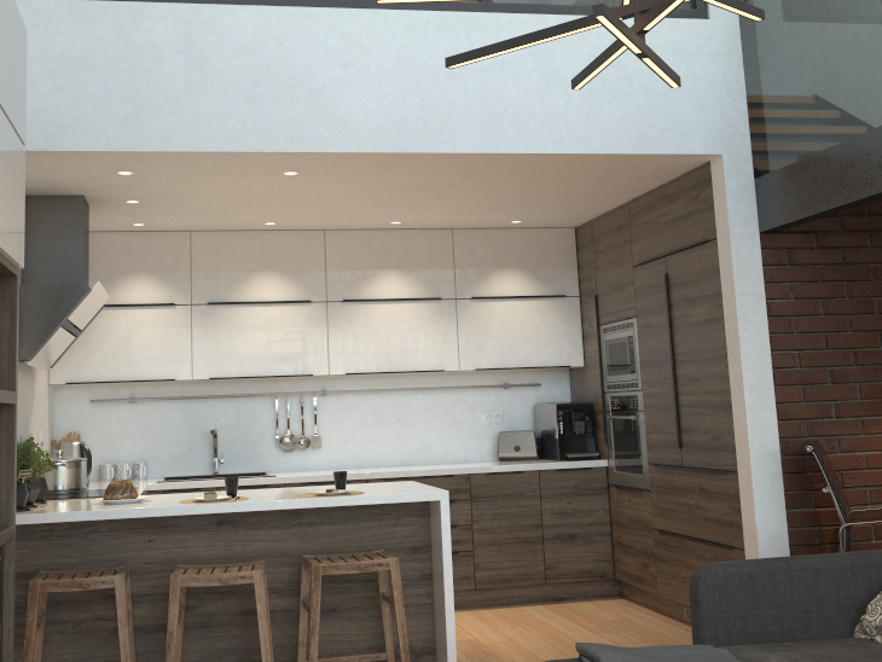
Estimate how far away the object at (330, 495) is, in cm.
485.4
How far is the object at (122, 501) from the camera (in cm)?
488.1
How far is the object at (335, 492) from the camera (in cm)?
481.4
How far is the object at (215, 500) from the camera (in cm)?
478.6
